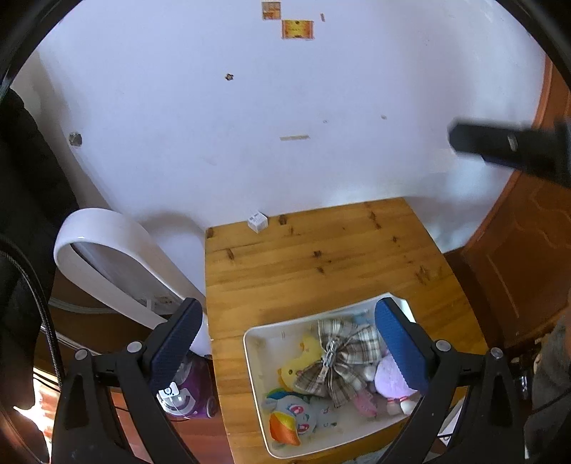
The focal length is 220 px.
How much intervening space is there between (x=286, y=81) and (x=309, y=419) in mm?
605

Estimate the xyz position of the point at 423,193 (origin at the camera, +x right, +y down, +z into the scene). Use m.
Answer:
(0.518, -0.161, 0.682)

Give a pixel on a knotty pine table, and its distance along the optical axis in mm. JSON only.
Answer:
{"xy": [303, 256], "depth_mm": 534}

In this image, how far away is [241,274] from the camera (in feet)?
1.640

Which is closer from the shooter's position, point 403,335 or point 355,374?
point 403,335

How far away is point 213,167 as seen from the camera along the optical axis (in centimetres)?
48.8

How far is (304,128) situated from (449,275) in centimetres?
52.0

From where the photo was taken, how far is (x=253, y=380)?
0.945 ft

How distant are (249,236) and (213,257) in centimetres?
10.9

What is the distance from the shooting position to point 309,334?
36.8 centimetres

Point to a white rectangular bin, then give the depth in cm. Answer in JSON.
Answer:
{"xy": [262, 347], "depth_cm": 37.2}

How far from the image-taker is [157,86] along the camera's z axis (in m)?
0.312

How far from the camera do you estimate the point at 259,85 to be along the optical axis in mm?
368

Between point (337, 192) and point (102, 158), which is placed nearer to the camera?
point (102, 158)

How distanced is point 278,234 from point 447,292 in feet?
1.540

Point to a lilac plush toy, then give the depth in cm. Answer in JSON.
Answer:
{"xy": [391, 379], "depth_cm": 25.4}

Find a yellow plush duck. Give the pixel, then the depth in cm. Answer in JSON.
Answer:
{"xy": [302, 360], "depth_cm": 32.0}

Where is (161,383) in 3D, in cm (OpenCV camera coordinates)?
(-4.7, 5.7, 6.2)

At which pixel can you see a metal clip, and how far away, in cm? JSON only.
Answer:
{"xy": [328, 357], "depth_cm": 30.1}

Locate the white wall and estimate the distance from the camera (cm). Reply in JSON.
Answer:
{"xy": [249, 125], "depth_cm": 43.0}

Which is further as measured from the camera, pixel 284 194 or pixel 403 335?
pixel 284 194

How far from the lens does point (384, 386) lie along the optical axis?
260mm

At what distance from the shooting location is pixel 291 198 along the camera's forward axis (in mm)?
602
